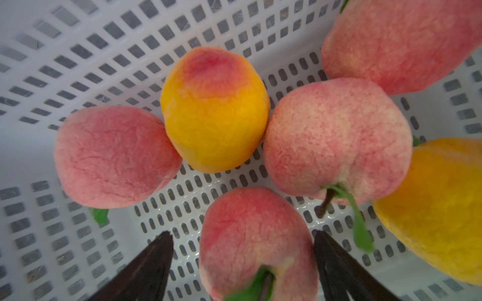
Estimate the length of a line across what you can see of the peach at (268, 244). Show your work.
Real span ~ 6.2 cm
Edges: (200, 244), (312, 244)
Span in the image = 312 - 200 = 112 px
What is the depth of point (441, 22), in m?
0.071
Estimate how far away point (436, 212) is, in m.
0.080
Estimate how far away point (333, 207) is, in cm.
13.9
